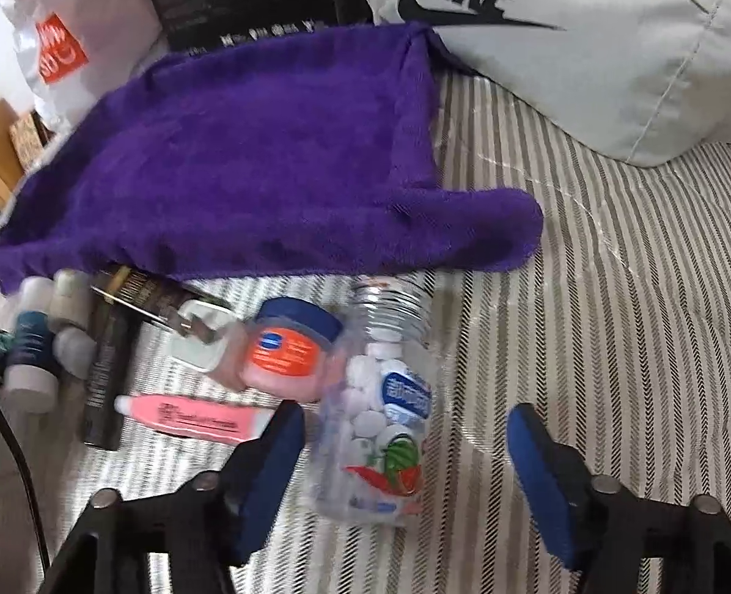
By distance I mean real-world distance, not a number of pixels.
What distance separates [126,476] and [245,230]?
0.409ft

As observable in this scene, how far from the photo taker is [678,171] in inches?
6.95

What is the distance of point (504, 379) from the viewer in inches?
5.25

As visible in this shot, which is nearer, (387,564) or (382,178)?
(387,564)

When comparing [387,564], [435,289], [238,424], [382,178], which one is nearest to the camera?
[387,564]

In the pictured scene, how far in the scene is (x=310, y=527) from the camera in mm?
116

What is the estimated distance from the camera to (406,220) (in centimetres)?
13.0

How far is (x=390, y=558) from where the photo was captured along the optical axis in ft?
0.351

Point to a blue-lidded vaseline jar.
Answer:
(286, 351)

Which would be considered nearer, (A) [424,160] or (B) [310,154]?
(A) [424,160]

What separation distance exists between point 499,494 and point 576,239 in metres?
0.123

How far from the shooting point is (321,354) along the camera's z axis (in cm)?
13.4

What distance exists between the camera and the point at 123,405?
0.462ft

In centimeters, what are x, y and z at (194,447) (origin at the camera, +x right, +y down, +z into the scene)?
(-7.3, 6.2, 13.7)

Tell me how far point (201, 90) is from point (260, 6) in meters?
0.117

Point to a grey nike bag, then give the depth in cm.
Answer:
(612, 18), 11.7 cm

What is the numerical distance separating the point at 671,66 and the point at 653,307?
0.406 feet

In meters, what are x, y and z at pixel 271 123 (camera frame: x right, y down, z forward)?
(-0.066, -0.118, 0.232)

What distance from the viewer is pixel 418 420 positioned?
111mm
